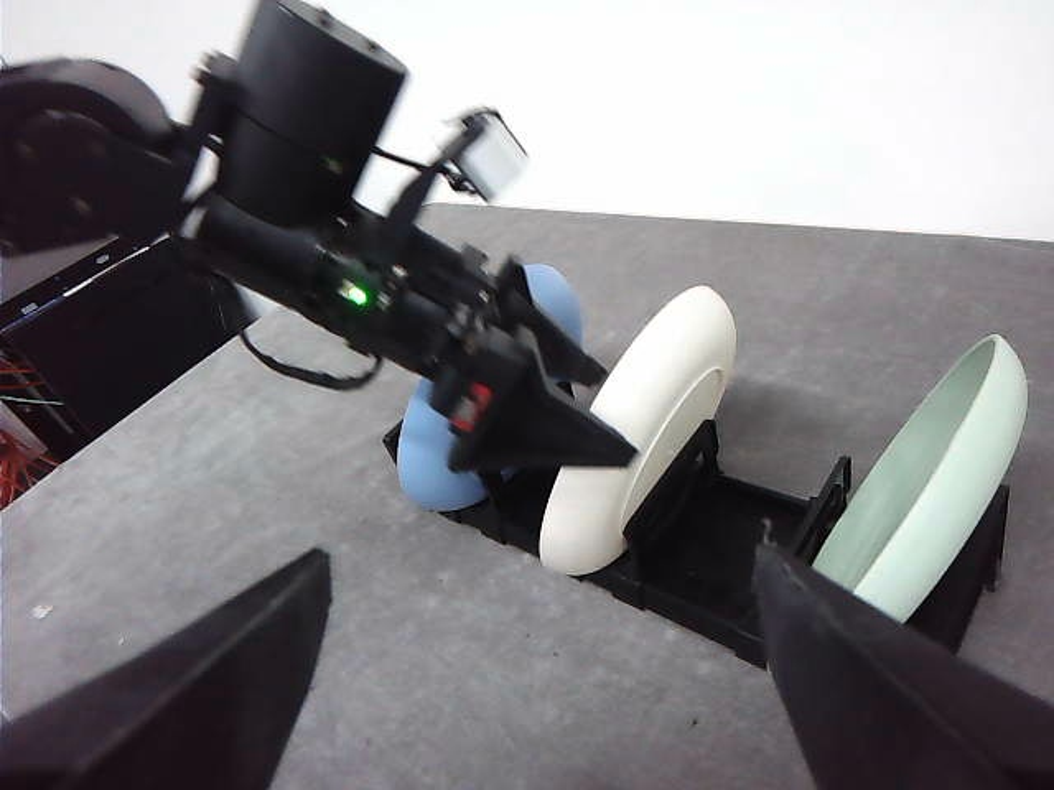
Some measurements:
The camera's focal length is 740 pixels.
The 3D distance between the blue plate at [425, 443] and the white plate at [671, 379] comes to 168mm.
